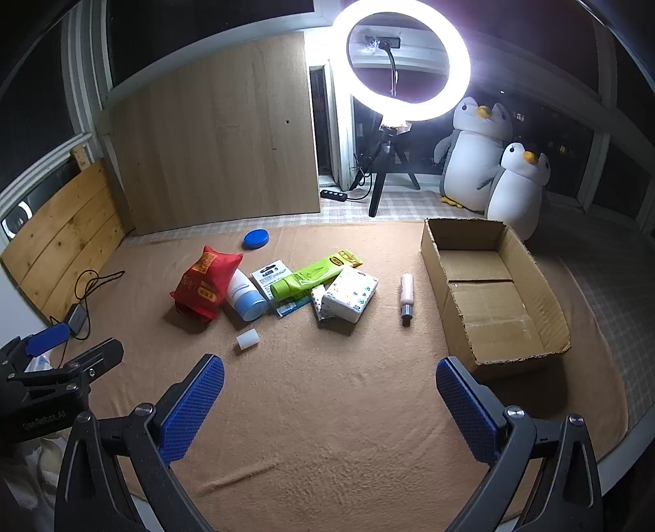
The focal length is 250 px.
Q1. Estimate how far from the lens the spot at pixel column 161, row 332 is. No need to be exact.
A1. 35 centimeters, roughly.

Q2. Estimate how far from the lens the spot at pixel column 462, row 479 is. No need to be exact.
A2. 18 centimeters, roughly.

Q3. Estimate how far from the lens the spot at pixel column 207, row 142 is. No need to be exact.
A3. 45 centimeters, roughly.

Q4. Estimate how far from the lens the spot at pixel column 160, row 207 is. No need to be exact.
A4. 54 centimeters, roughly.

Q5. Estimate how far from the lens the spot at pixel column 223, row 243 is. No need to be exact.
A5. 50 centimeters, roughly.

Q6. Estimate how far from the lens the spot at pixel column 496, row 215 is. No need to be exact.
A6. 40 centimeters, roughly.

